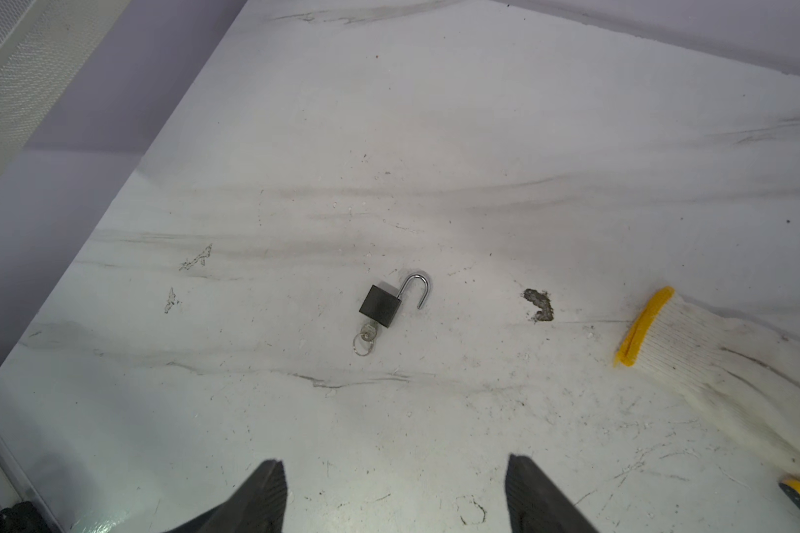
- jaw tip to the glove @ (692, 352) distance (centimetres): 27
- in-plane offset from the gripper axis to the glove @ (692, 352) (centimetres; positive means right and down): (23, 7)
